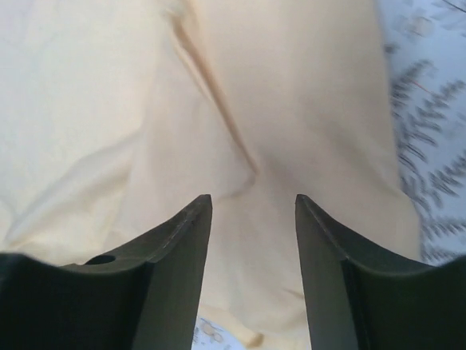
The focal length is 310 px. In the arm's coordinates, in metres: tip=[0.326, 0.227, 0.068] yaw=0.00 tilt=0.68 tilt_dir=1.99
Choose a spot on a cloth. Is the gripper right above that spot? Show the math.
Cloth: at (231, 82)
Where the gripper would land: (281, 171)
Error right in the image ≈ -0.032 m
Error up in the image ≈ 0.055 m
Image right, in the arm's axes = (cos(yaw), sin(yaw)) = (cos(0.00), sin(0.00)) = (1.000, 0.000)
Image up, in the arm's axes = (-sin(yaw), cos(yaw)) = (0.000, 1.000)
Move = error right * image right + error up * image up = -0.032 * (1.000, 0.000) + 0.055 * (0.000, 1.000) = (-0.032, 0.055) m
Goal = tip + move = (0.326, 0.227) + (-0.032, 0.055) = (0.294, 0.282) m
Length of the move = sqrt((-0.032)^2 + 0.055^2) = 0.064 m
Lined up (within 0.02 m)? 0.064 >= 0.02, so no
